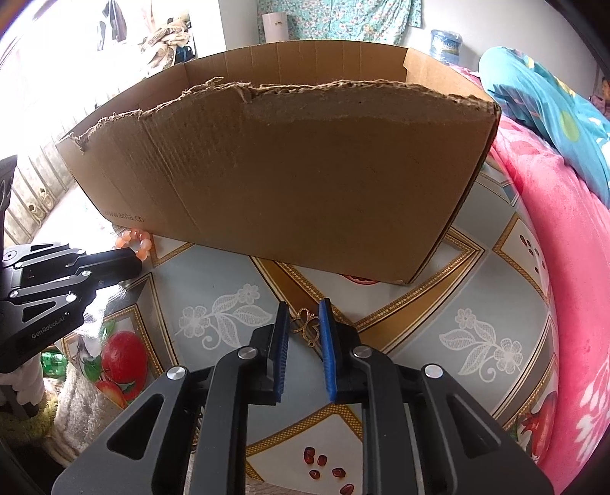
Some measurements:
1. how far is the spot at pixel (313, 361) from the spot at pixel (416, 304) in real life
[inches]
around 2.7 inches
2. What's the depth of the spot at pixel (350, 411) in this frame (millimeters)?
around 97 millimeters
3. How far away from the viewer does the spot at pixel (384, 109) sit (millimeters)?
around 56 millimeters
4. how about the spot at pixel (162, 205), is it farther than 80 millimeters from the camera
yes
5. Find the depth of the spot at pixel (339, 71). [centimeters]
around 20.6 centimeters
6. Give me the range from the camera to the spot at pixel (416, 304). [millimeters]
around 127 millimeters
